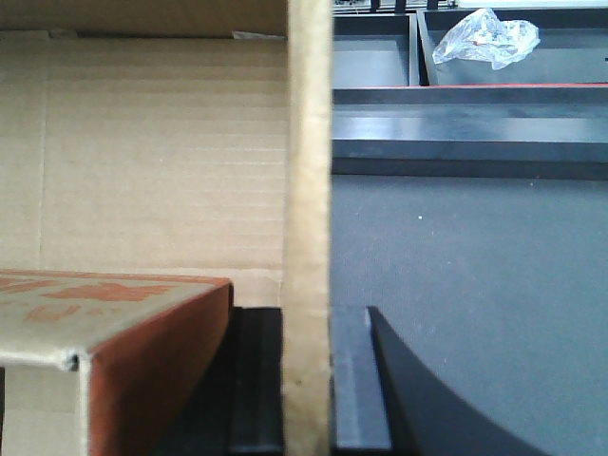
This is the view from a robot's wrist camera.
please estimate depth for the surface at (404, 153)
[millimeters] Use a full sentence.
The surface at (404, 153) has a depth from the camera of 701mm.
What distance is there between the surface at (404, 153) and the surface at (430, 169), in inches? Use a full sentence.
In the real scene, the surface at (404, 153) and the surface at (430, 169) are separated by 2.0in, point to point.
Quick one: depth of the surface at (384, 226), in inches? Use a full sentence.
The surface at (384, 226) sits 27.7in from the camera.
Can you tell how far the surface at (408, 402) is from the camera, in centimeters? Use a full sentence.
Relative to the camera, the surface at (408, 402) sits at a depth of 6.9cm.
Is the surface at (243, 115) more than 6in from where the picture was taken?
Yes
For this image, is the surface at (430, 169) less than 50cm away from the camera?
No
